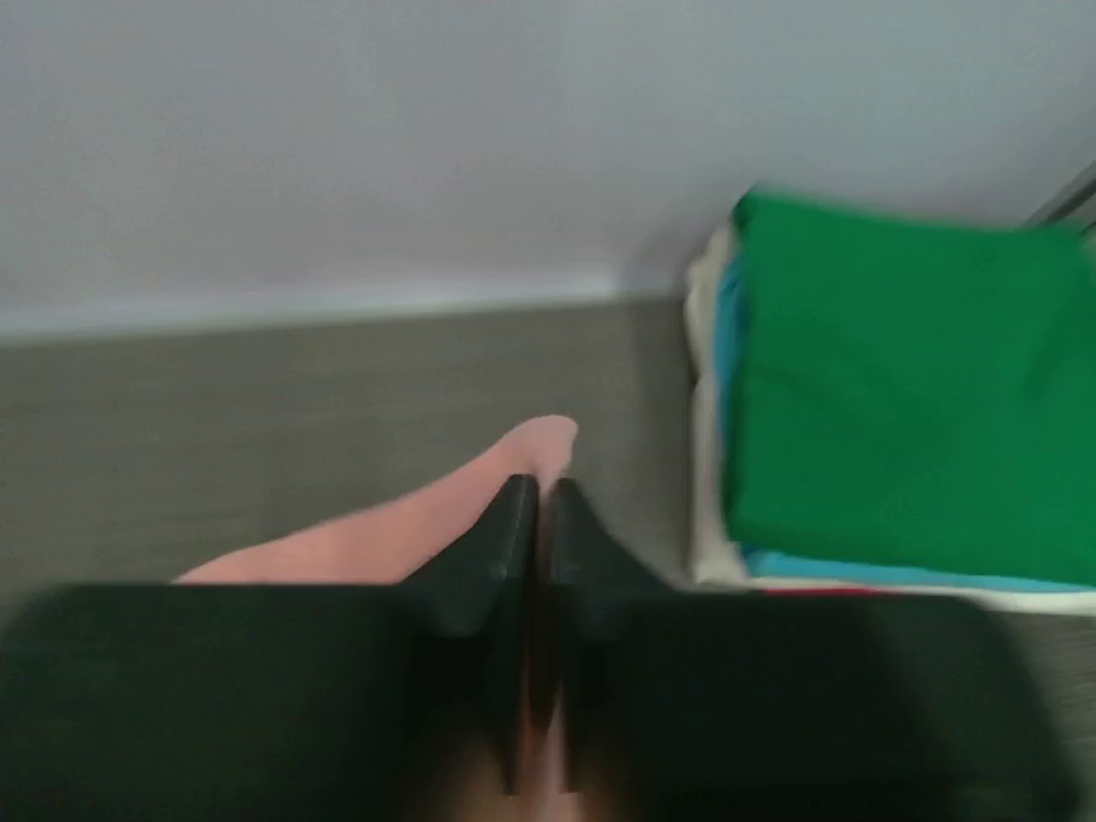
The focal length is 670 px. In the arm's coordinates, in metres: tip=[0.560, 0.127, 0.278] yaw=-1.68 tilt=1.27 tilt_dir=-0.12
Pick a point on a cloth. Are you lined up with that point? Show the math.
Cloth: pixel (915, 428)
Going straight down, the gripper lands at: (524, 611)
Gap right in the image ≈ 0.182 m
Gap up in the image ≈ 0.073 m
Image right, in the arm's axes = (cos(yaw), sin(yaw)) = (cos(-1.68), sin(-1.68)) = (-0.109, -0.994)
Image up, in the arm's axes = (-sin(yaw), cos(yaw)) = (0.994, -0.109)
Move = gap right · image right + gap up · image up = 0.182 · (-0.109, -0.994) + 0.073 · (0.994, -0.109) = (0.053, -0.189) m
Target = tip + move = (0.560, 0.127) + (0.053, -0.189) = (0.613, -0.062) m
Distance to move = √(0.053² + (-0.189)²) = 0.196 m
Lined up (within 0.02 m)? 0.196 ≥ 0.02, so no
